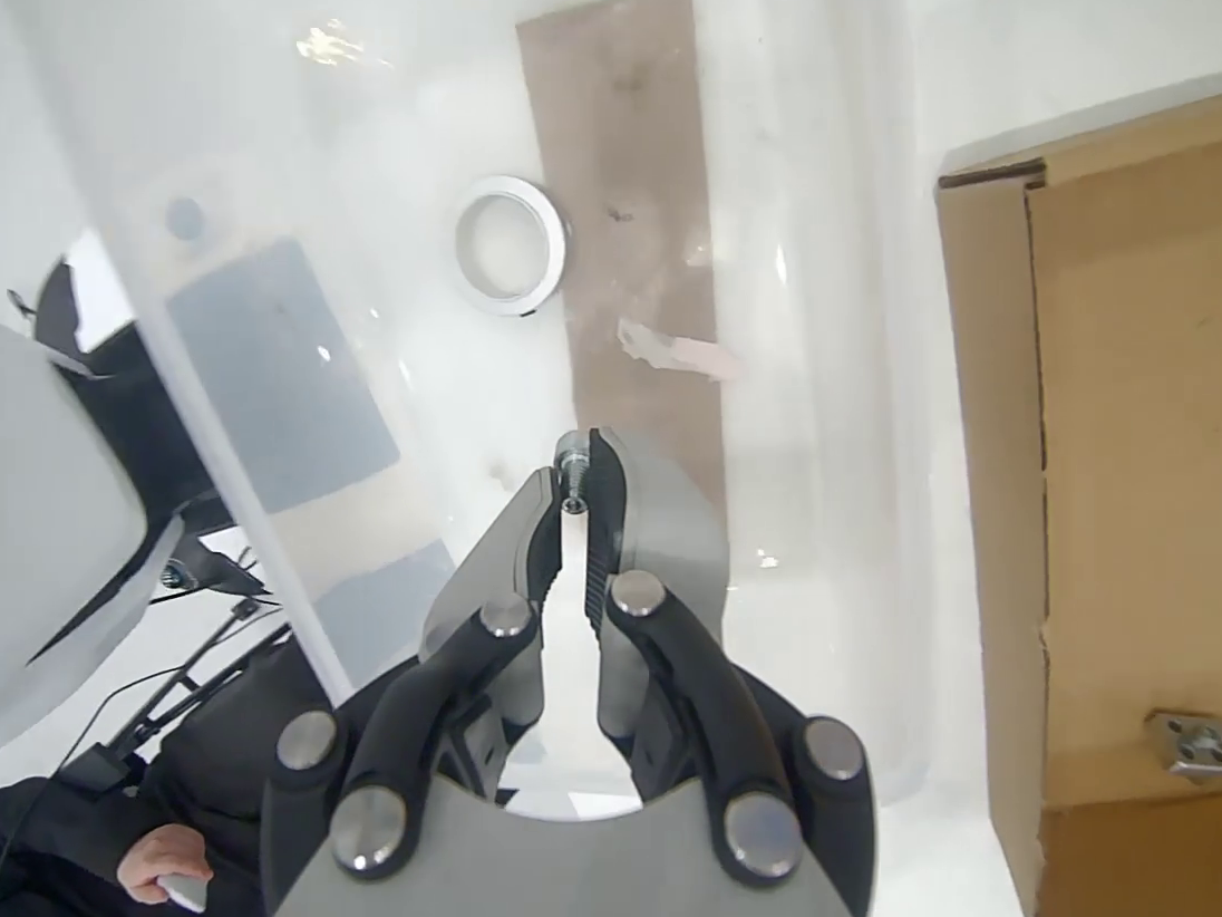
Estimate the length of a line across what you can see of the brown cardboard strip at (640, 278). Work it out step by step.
Physical size ≈ 5.6 cm
Edges: (563, 285), (713, 272)
Size in the image = sqrt((713 - 563)^2 + (285 - 272)^2) = 151 px
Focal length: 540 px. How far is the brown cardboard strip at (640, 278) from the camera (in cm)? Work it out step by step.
Depth = focal length * physical size / size in the image = 540 * 5.6 / 151 = 20.0 cm
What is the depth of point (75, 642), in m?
0.282
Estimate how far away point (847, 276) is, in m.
0.189
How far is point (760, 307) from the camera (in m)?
0.199
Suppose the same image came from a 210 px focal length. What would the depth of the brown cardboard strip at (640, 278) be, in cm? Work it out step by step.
Depth = focal length * physical size / size in the image = 210 * 5.6 / 151 = 7.8 cm
